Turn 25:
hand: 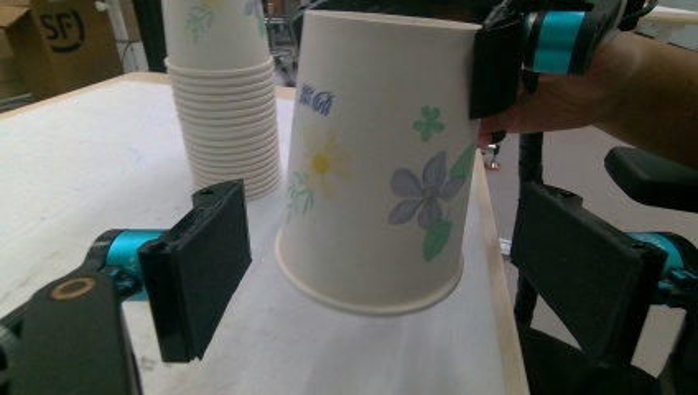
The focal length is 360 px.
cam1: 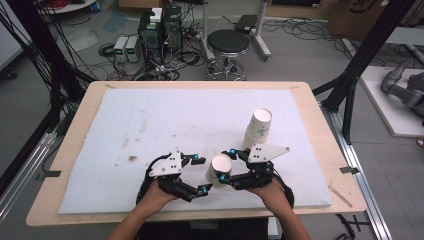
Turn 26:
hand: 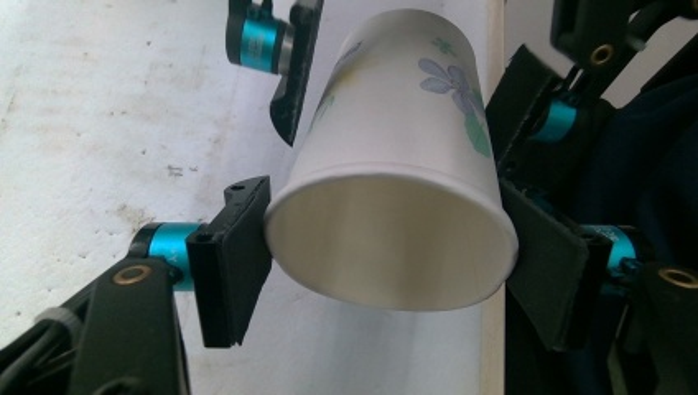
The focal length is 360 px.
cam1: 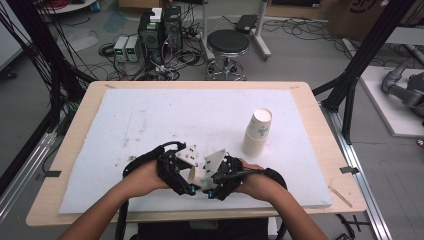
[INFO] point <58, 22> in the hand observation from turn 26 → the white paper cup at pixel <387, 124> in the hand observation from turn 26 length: 0.245 m
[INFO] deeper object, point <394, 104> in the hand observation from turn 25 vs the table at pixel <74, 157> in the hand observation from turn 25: the table at pixel <74, 157> in the hand observation from turn 25
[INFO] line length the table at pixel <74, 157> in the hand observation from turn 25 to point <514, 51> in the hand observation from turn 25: 0.379 m
